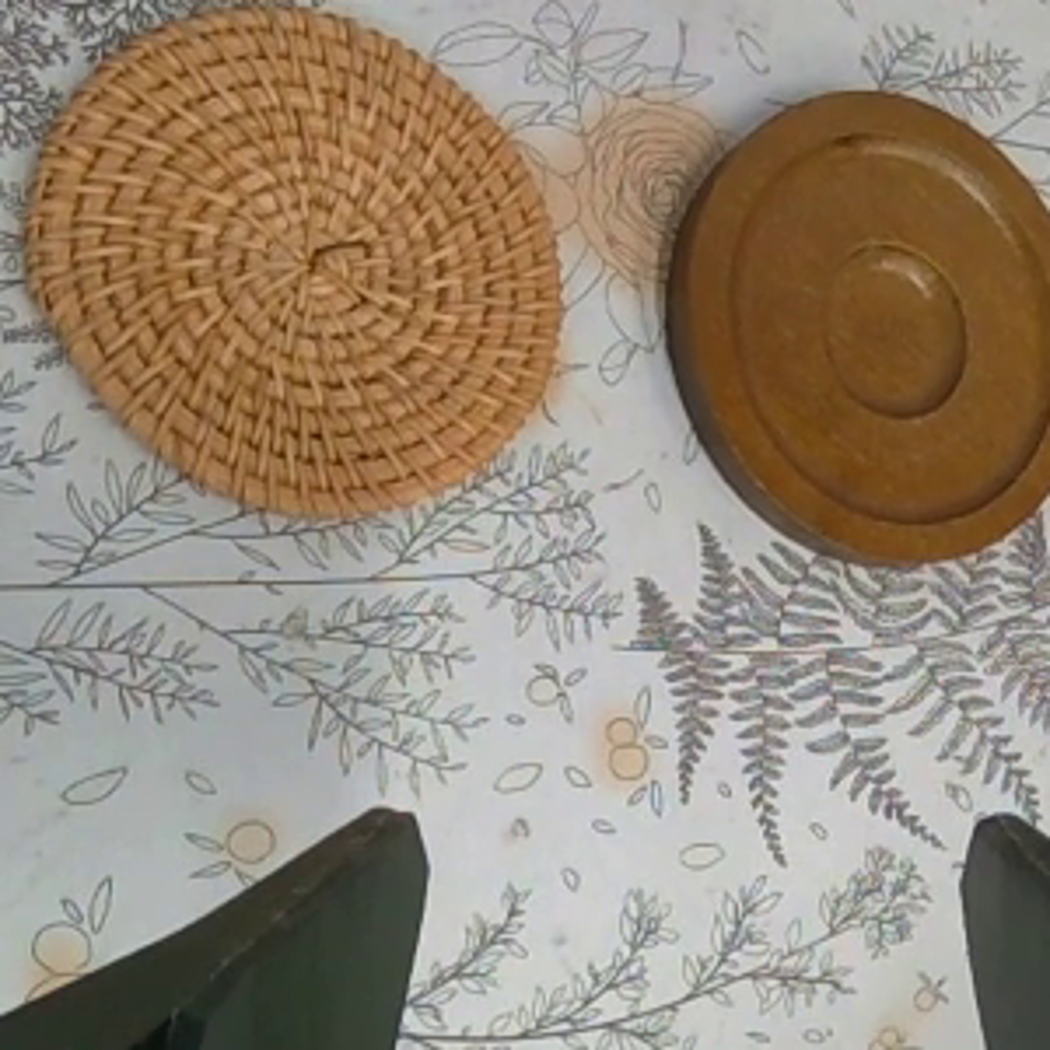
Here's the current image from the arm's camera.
1. Determine whether the woven tan coaster is wider than 20 centimeters. True or false?
False.
2. How far does the camera sit from the woven tan coaster? Reply in plain English.
The picture puts the woven tan coaster at a depth of 25.9 centimeters.
